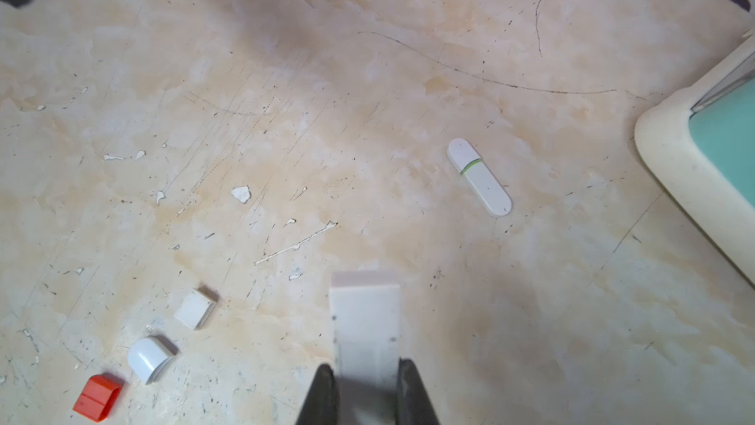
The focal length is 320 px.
Input: Moving the rounded white cap near <151, 358> the least distance sideways to touch a side border, which border, left or right, would it touch?
Output: Left.
Input: Interpolating halfway from the green-banded drive toward the square white cap near <194, 309>, is the new point to the left or right of where you started?
Output: Left.
Input: A vertical line sweeps across the photo from right to left. Which does it reach last, the green-banded drive or the square white cap near <194, 309>?
Output: The square white cap.
